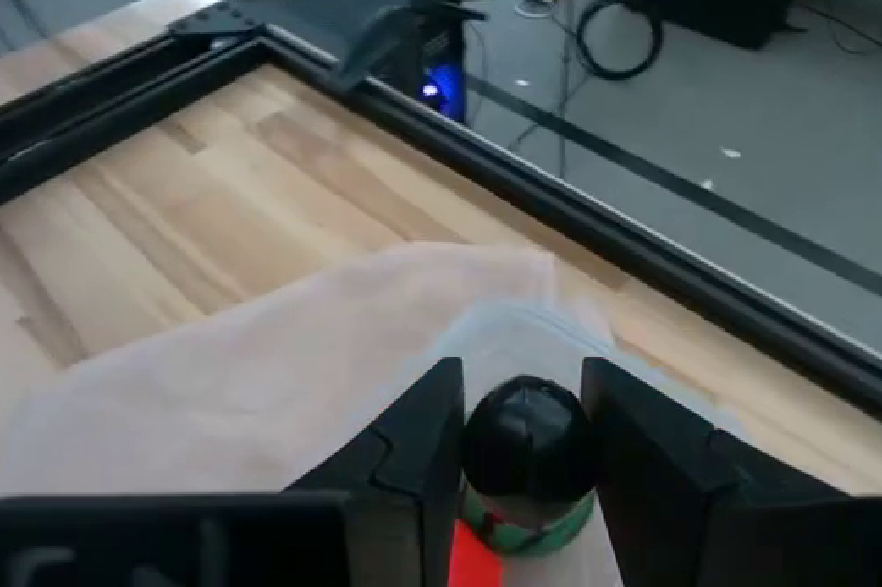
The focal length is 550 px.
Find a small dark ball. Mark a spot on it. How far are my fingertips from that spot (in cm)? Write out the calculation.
Where the fingertips would meet: at (535, 383), depth ≈ 10.9 cm
Small dark ball: at (527, 437), depth ≈ 8.9 cm
Forward = object depth − fingertip depth = 8.9 − 10.9 = -2.0 cm
Right of the fingertips ≈ -0.3 cm
Down from the fingertips ≈ 0.5 cm
Distance = √(forward² + right² + down²) = √((-2.0)² + (-0.3)² + 0.5²) = 2.1 cm
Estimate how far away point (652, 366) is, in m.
0.285
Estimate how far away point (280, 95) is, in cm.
44.1
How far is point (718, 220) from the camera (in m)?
1.448
